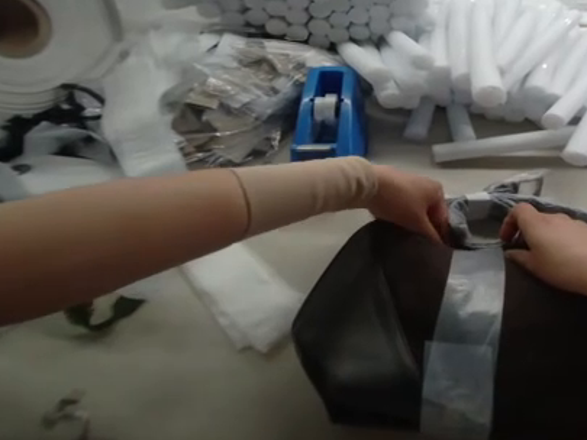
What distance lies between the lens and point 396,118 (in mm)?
604

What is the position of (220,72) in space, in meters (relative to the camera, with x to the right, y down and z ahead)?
(-0.088, -0.228, 0.583)

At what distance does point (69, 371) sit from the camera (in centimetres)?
45.5

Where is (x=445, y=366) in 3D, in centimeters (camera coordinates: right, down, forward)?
(9.7, 12.4, 32.6)

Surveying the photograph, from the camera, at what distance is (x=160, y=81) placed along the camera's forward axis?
576mm

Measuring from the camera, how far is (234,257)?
1.666ft

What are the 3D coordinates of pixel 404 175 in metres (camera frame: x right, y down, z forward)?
(0.081, -0.041, 0.369)

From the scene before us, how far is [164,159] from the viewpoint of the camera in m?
0.529

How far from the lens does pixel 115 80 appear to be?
608 mm

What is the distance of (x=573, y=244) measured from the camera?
30.4 cm

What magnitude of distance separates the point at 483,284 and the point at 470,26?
1.378 feet

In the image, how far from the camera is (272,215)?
1.087ft

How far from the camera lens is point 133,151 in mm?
528

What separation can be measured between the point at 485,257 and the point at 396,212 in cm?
9.0

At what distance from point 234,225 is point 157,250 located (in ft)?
0.127
